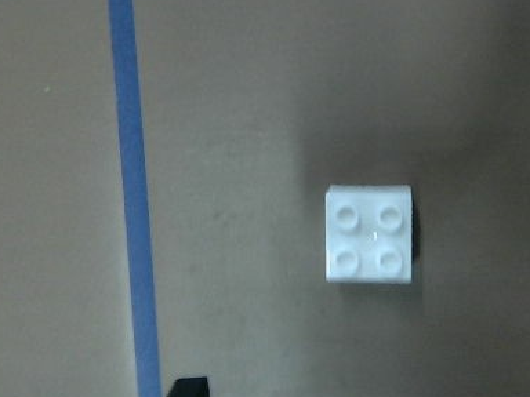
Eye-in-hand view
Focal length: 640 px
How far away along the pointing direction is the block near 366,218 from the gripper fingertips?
7.9 cm

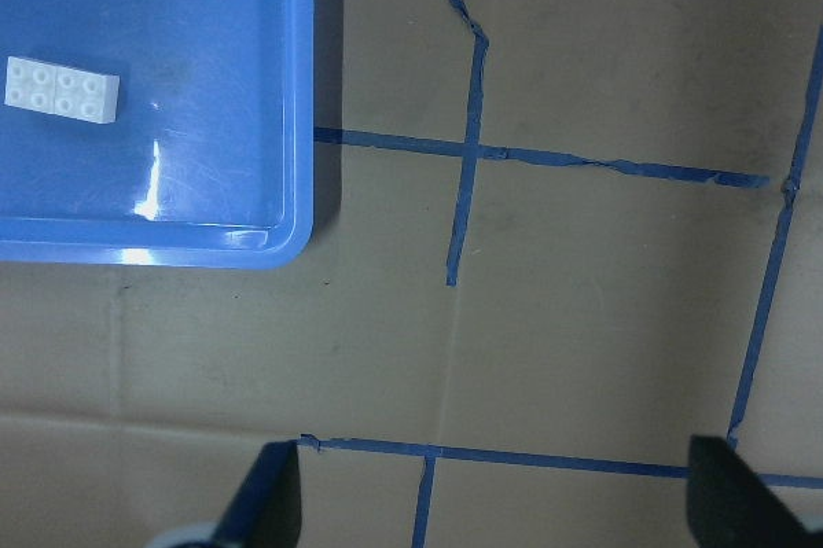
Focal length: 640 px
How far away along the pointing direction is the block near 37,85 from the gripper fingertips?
27.3 cm

